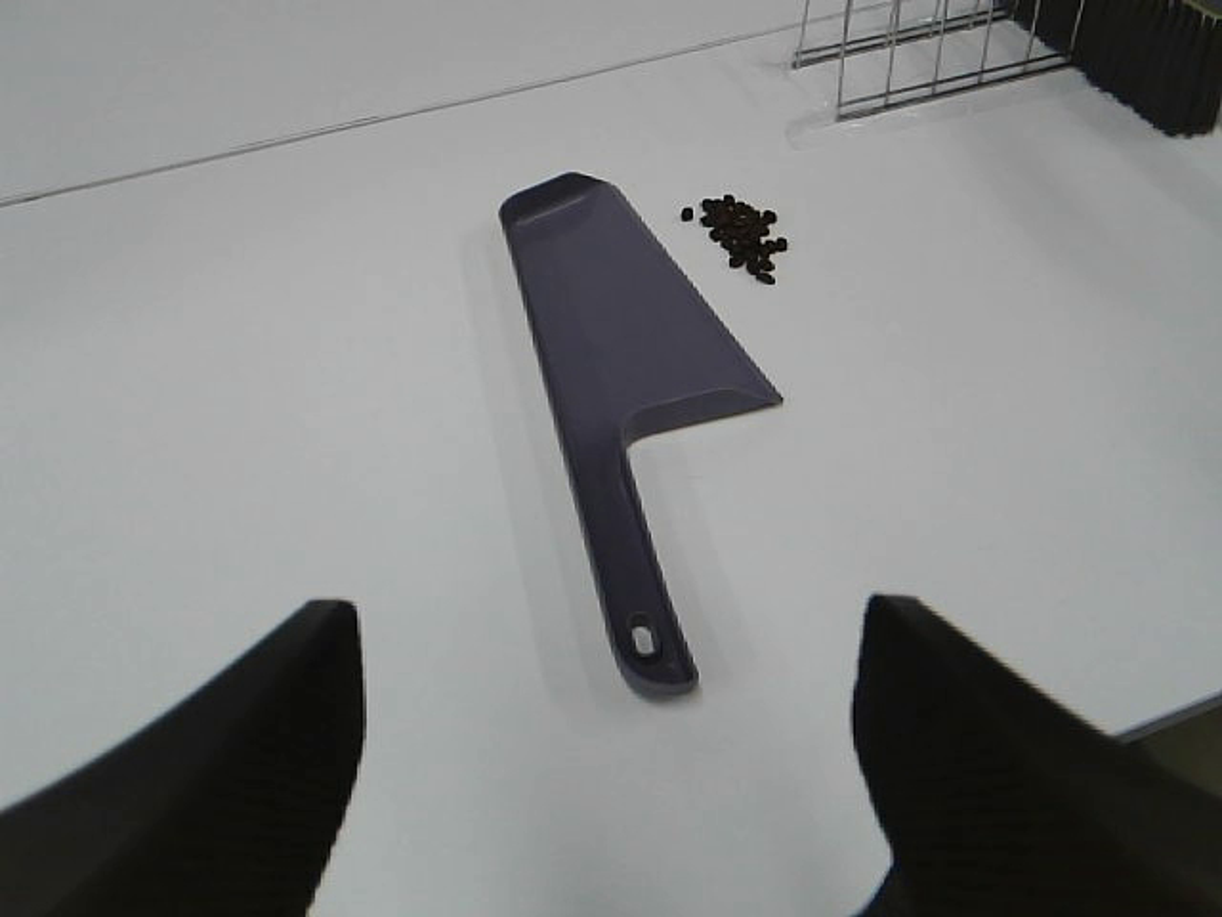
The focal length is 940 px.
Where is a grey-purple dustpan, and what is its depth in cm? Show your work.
Pixel: (621, 352)
Edges: (562, 451), (780, 394)
Size in the image = √((780 − 562)² + (451 − 394)²) = 225 px
True size ≈ 11.7 cm
Distance from the camera = focal length × true size / size in the image = 940 × 11.7 / 225 = 48.9 cm
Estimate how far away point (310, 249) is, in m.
0.60
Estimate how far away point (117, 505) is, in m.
0.48
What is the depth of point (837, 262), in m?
0.55
